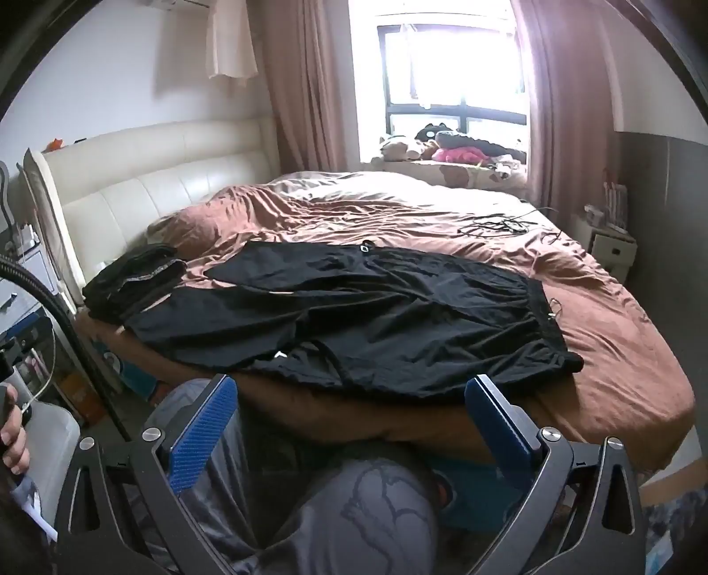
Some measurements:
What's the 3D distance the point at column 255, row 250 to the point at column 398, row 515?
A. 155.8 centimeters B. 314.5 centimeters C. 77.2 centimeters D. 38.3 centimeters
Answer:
C. 77.2 centimeters
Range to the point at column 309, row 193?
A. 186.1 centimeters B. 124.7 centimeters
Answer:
B. 124.7 centimeters
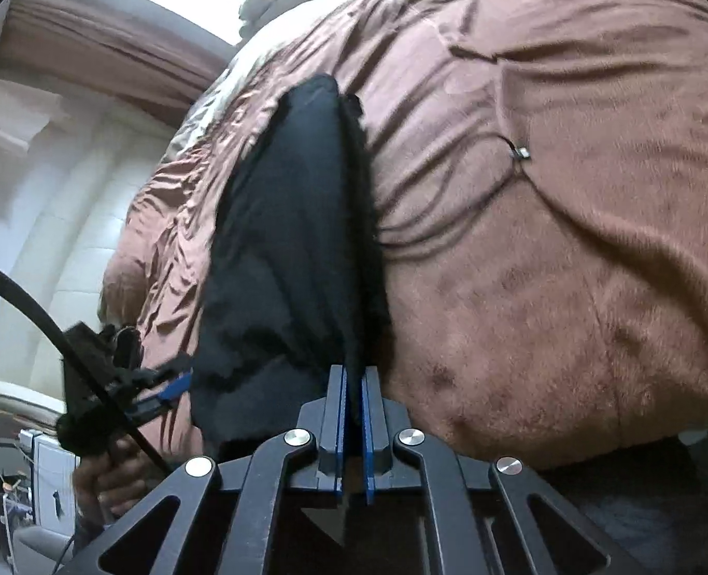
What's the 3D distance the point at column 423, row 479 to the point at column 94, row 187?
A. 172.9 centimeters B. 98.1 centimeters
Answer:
A. 172.9 centimeters
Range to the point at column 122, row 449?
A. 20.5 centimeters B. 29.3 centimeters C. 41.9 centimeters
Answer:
A. 20.5 centimeters
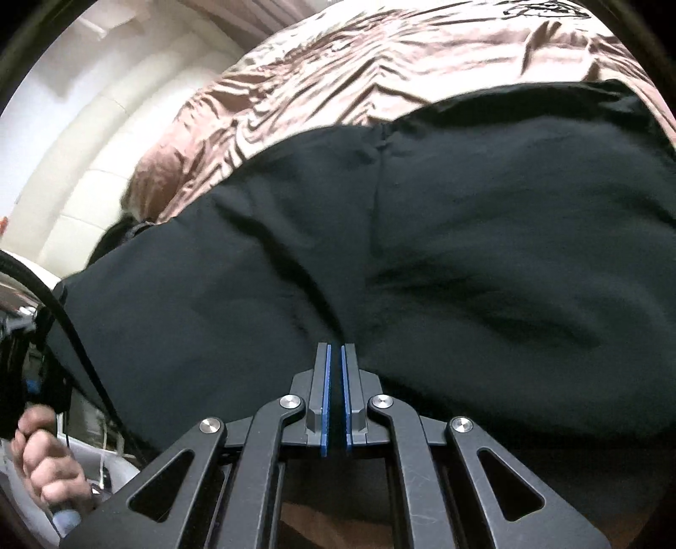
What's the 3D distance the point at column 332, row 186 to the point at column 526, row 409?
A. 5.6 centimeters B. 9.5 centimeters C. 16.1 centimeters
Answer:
C. 16.1 centimeters
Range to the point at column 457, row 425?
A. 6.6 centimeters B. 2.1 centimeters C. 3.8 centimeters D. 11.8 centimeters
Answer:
A. 6.6 centimeters
